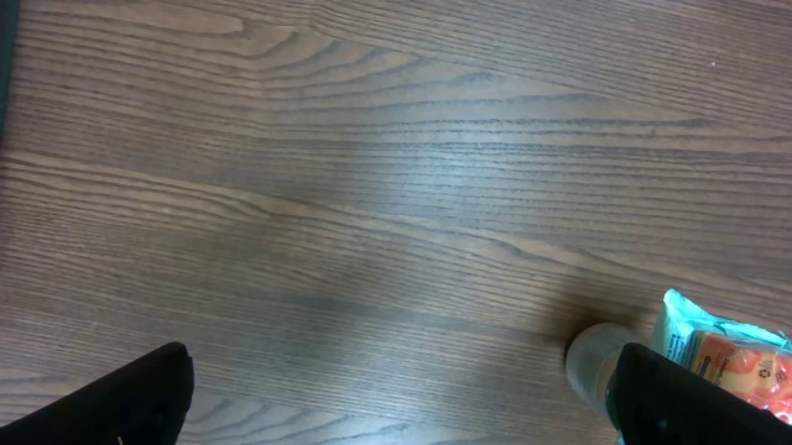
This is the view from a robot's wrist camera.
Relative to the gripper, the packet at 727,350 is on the right.
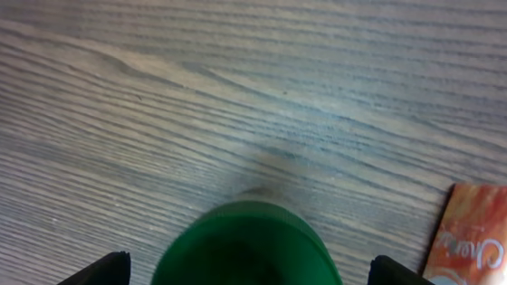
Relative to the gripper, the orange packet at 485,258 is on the right.
